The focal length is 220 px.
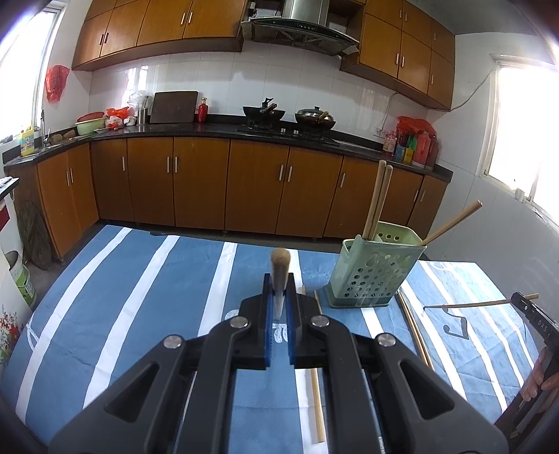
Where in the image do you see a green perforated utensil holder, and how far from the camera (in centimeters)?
[376, 269], 30.4 centimeters

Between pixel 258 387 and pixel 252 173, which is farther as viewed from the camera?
pixel 252 173

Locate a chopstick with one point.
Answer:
(280, 269)

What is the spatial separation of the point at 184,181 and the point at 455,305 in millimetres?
1528

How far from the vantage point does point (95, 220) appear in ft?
4.297

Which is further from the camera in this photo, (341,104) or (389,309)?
(341,104)

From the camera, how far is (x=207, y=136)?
121.1 cm

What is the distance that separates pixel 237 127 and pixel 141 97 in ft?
3.337

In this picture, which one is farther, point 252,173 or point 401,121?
point 401,121

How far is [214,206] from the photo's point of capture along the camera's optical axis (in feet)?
4.785

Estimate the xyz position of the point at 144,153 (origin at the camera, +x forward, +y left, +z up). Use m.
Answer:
(1.189, 0.912, 0.508)

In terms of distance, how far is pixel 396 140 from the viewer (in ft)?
5.816

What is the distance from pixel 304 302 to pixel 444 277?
1.980 feet

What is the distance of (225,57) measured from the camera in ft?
4.514

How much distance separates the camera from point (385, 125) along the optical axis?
1.799 m

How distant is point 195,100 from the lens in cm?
149.7

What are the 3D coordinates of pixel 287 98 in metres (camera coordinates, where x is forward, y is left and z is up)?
(1.628, -0.073, 1.125)

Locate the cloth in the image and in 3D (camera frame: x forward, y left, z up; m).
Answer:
[104, 297], at (0.255, 0.289, -0.115)

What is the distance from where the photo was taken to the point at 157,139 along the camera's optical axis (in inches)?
45.65

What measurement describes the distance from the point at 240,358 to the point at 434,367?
37.1 cm
